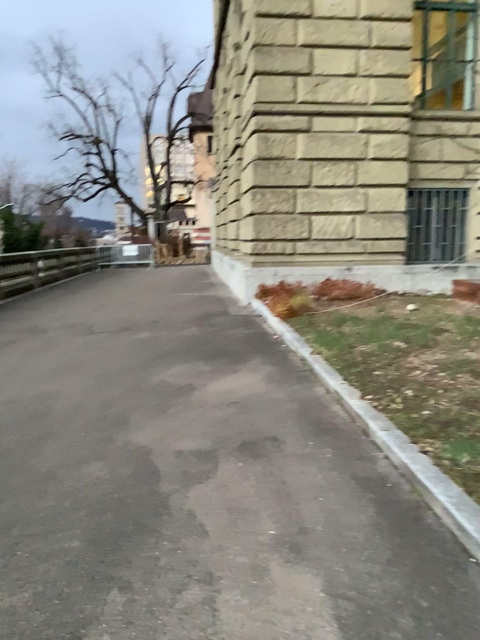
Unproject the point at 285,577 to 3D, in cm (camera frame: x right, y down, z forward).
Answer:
(19, 111, 221)

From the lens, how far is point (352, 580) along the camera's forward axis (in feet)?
7.18

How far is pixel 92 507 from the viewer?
2758 millimetres

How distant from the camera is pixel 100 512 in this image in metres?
2.71

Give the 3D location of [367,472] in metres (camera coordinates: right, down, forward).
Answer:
(0.76, 0.94, 3.12)

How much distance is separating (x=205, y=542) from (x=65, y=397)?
2469mm

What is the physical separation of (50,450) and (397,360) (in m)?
3.11

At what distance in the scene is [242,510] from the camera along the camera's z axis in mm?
2721

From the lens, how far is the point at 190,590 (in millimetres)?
2150

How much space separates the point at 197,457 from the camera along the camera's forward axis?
10.9 feet

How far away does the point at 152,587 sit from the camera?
217 cm

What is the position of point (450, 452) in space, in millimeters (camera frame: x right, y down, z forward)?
(1236, 817, 3098)

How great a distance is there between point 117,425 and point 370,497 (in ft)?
6.30

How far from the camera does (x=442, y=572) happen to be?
223cm

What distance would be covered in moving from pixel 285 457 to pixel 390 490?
0.68m

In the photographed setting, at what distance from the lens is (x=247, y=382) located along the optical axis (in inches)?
189
